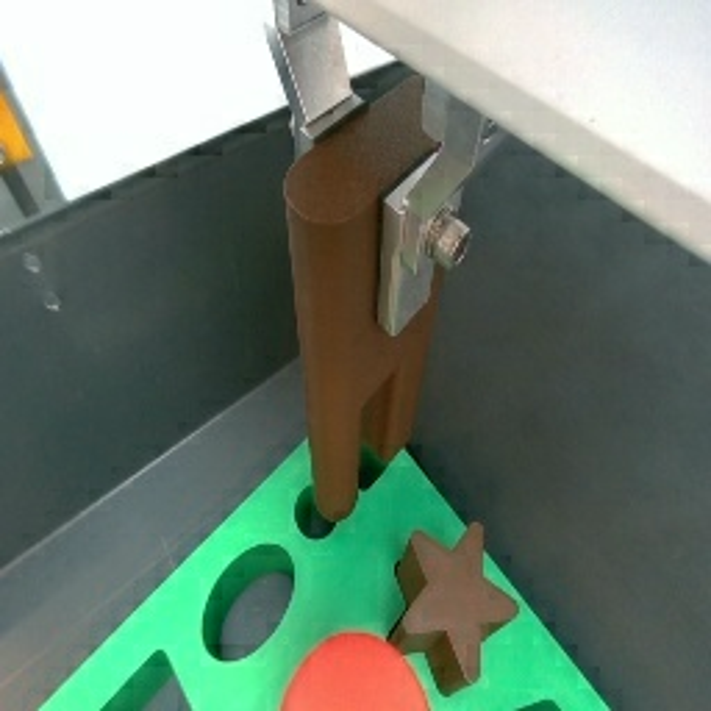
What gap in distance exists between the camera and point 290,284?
336mm

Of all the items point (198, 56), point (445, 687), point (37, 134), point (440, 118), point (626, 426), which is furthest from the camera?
point (198, 56)

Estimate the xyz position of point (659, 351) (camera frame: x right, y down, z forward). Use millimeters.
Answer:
(177, -2, 243)

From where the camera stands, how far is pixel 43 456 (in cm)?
27.3

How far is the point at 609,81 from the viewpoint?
0.060 m

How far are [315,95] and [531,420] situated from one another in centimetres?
22.3

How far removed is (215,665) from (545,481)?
212 millimetres

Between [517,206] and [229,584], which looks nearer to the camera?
[229,584]

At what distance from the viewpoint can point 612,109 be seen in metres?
0.061

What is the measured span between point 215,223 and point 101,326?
0.084m

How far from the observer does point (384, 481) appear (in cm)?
27.4

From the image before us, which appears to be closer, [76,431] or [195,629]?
[195,629]

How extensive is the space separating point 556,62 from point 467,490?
10.60 inches

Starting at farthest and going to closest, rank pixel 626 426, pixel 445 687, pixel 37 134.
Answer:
pixel 37 134 → pixel 626 426 → pixel 445 687

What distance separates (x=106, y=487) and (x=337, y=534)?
0.570ft

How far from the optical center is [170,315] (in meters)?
0.288

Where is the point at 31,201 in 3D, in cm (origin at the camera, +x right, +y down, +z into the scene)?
(-19.2, -7.1, 26.2)

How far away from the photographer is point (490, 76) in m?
0.069

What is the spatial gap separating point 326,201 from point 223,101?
0.938ft

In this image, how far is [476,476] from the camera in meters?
0.302

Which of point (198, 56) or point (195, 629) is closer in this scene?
point (195, 629)

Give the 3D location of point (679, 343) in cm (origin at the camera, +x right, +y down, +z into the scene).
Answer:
(18.4, -0.5, 23.8)

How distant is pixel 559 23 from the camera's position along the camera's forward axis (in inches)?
2.48
